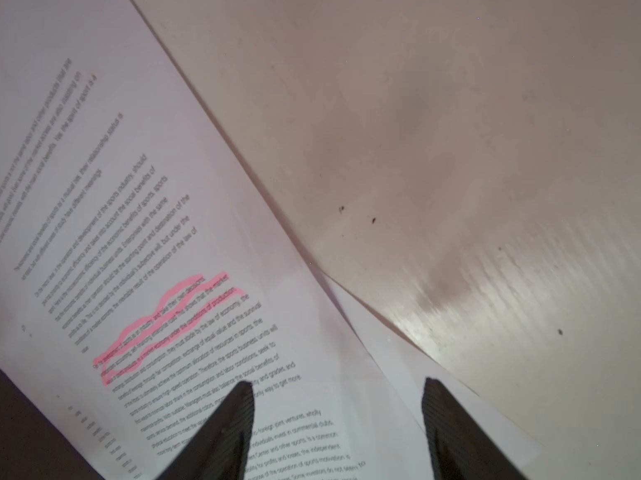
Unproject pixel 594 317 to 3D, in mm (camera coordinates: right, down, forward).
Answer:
(101, 27, 97)

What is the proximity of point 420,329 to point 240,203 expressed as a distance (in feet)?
0.315

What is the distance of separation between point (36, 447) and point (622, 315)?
1.396ft

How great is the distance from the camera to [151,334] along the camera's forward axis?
17.4cm

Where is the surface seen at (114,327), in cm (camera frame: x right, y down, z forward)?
(-12.8, 5.1, 18.2)

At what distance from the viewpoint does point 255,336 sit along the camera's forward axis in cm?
15.0

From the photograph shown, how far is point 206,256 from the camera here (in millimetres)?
144

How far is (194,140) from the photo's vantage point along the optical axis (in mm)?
126

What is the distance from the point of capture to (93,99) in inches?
5.38

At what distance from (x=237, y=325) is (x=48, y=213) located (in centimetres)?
12.7

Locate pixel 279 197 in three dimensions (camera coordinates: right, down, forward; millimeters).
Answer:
(-17, -17, 122)

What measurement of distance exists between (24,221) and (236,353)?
0.150 m

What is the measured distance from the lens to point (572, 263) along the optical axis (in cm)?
9.4

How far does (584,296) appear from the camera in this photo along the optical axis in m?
0.096

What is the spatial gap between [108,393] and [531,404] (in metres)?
0.259

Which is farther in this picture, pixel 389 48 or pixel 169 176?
pixel 169 176

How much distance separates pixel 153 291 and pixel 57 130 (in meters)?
0.090

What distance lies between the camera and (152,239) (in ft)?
0.496

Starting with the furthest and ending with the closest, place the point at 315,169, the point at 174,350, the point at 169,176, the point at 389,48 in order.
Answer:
1. the point at 174,350
2. the point at 169,176
3. the point at 315,169
4. the point at 389,48

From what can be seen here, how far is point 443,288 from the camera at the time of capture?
0.111 metres

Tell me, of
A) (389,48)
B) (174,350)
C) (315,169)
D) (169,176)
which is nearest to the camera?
(389,48)

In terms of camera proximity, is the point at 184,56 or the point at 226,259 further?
the point at 226,259
